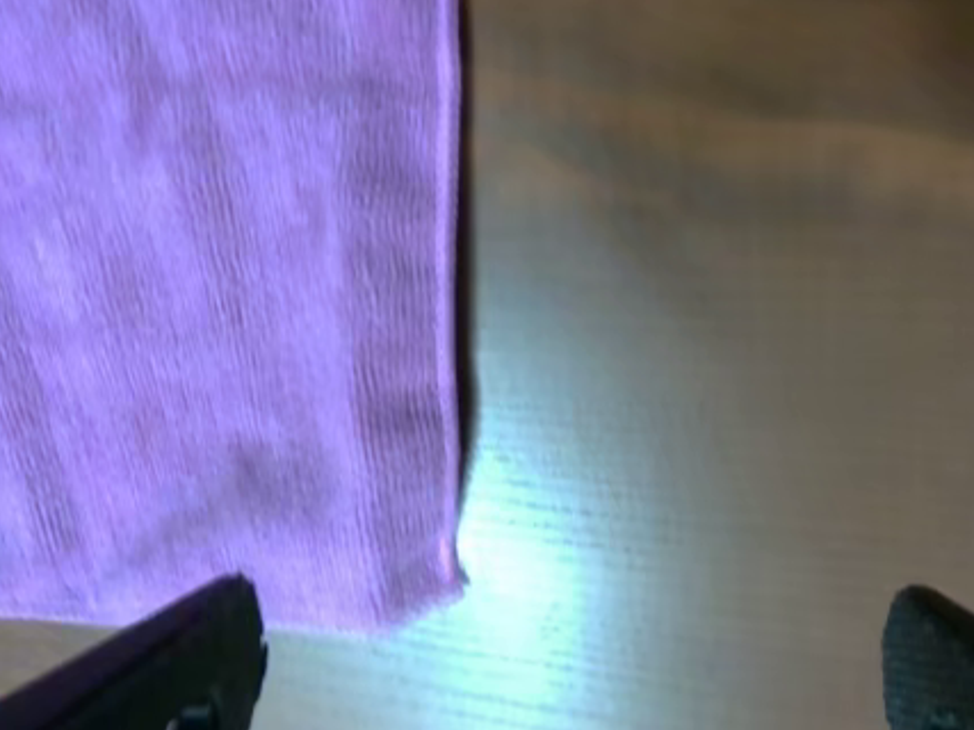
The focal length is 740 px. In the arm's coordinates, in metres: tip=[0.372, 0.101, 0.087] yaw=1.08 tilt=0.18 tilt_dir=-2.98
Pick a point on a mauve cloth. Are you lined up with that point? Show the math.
Mauve cloth: at (149, 135)
Spot straight below the gripper: (610, 402)
Offset right in the image ~ -0.115 m
Offset up in the image ~ 0.064 m
Image right, in the arm's axes = (cos(yaw), sin(yaw)) = (cos(1.08), sin(1.08)) = (0.471, 0.882)
Image up, in the arm's axes = (-sin(yaw), cos(yaw)) = (-0.882, 0.471)
Move = offset right * image right + offset up * image up = -0.115 * (0.471, 0.882) + 0.064 * (-0.882, 0.471) = (-0.111, -0.071) m
Target = tip + move = (0.372, 0.101) + (-0.111, -0.071) = (0.261, 0.030) m
Distance to move = sqrt((-0.111)**2 + (-0.071)**2) = 0.132 m
Lined up (within 0.02 m)? 0.132 >= 0.02, so no
